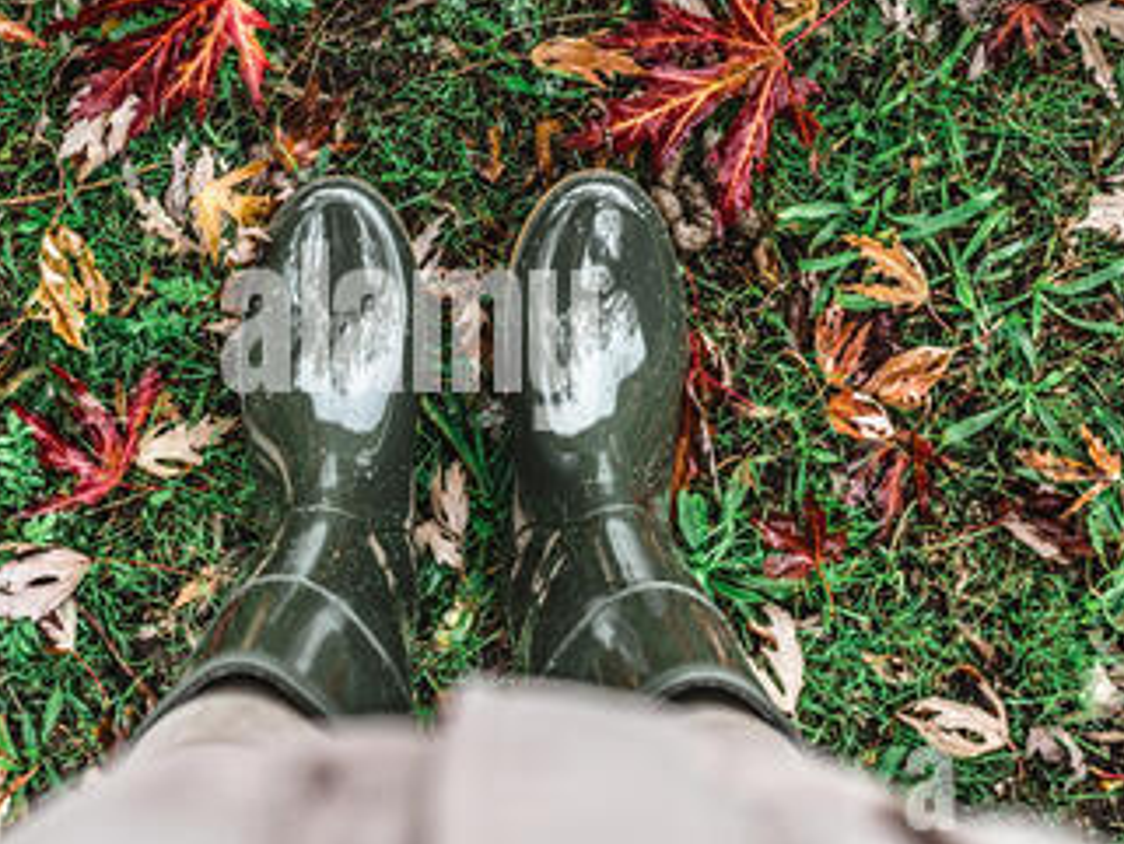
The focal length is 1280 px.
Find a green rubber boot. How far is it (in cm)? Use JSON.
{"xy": [607, 460], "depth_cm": 74.9}
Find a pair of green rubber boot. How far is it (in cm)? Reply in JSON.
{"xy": [565, 467], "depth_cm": 74.7}
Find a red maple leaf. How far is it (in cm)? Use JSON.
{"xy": [709, 85], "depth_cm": 76.8}
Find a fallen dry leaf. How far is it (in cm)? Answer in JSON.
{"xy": [155, 61], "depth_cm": 77.4}
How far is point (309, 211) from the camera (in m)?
0.775
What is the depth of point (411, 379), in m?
0.782
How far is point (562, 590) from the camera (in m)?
0.714
